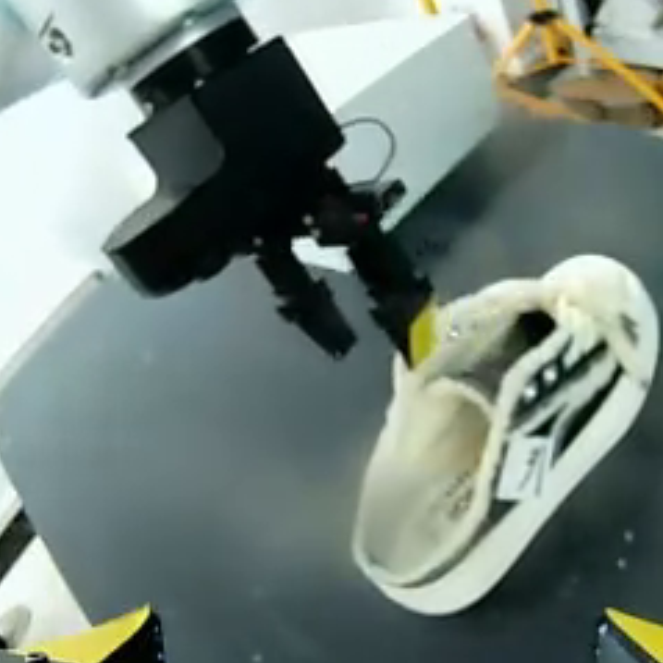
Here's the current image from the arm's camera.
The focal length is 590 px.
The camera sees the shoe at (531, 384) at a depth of 27.8 cm.
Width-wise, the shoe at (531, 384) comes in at 11.0 cm.
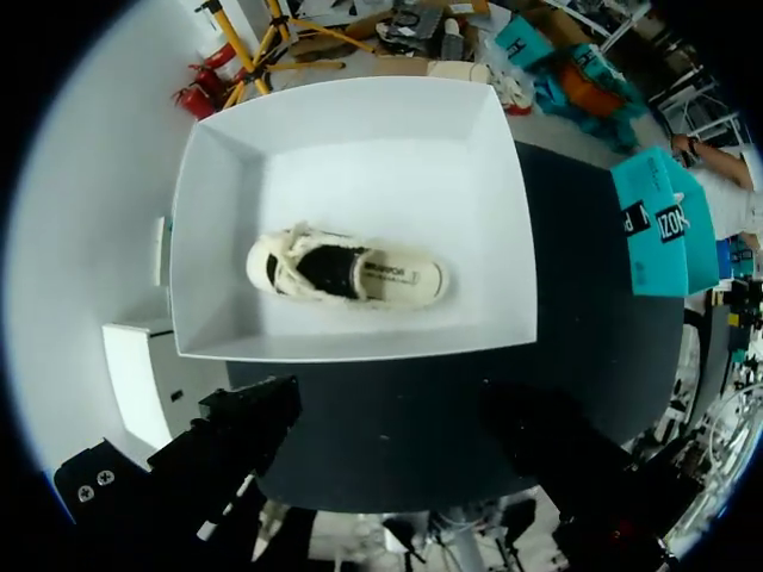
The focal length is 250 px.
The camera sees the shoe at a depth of 27.7 cm.
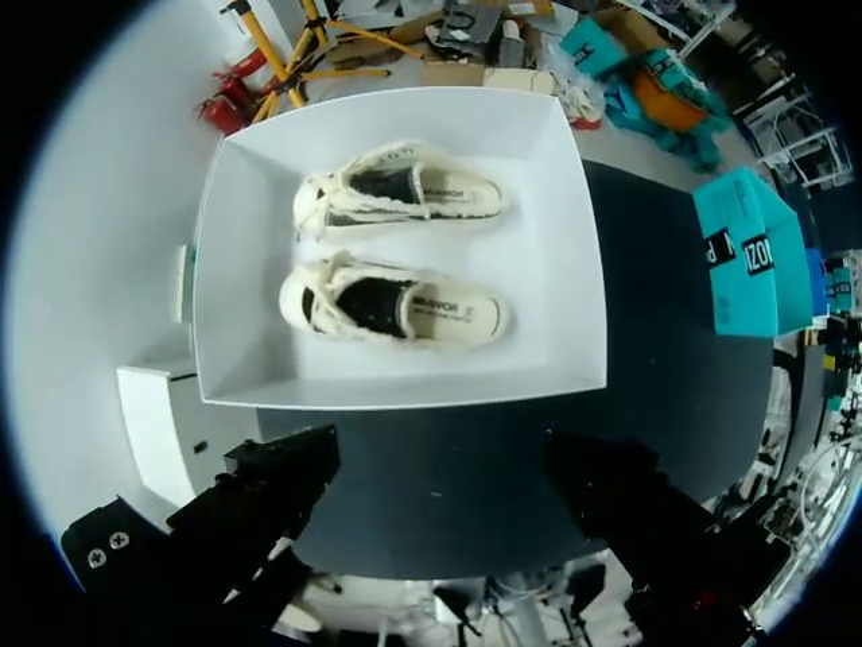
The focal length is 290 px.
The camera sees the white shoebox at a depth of 34.4 cm.
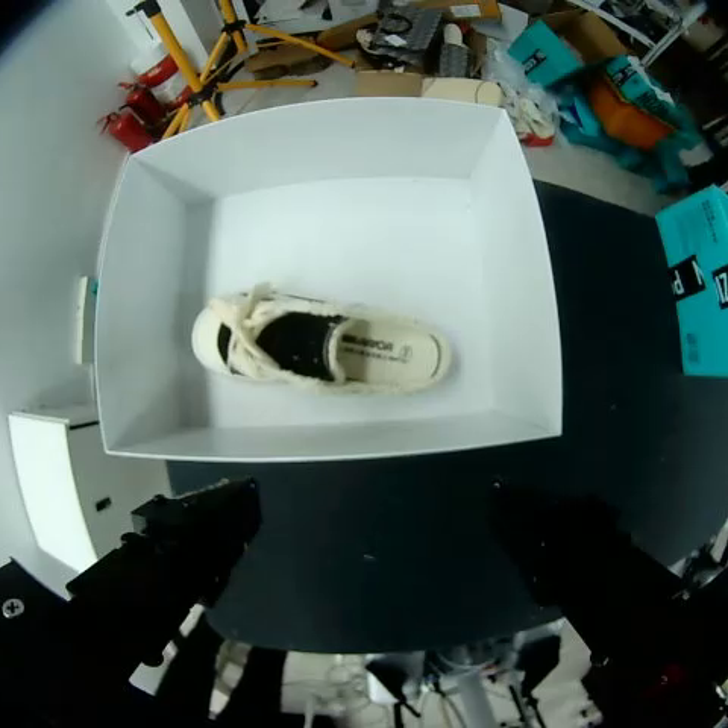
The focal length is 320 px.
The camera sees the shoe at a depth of 27.6 cm.
